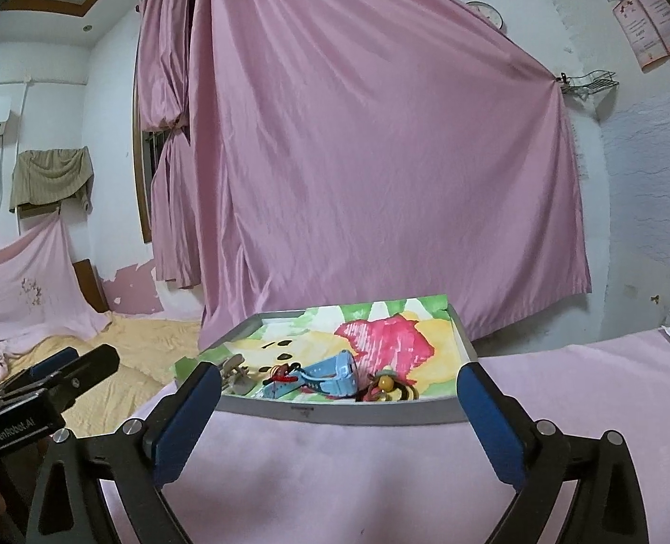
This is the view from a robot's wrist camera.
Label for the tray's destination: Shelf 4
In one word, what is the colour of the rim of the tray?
Grey
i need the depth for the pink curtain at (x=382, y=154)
It's about 978 mm away.
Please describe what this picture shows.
The picture shows a shallow tray with a colourful lining and several small items on a cloth-covered table, with fabric hanging behind it and gripper jaws in the foreground.
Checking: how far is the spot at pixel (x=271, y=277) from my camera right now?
It's about 1054 mm away.
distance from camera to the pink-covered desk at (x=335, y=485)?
Roughly 181 mm.
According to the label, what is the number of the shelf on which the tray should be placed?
The tray should be placed on shelf 4.
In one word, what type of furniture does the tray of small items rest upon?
Table
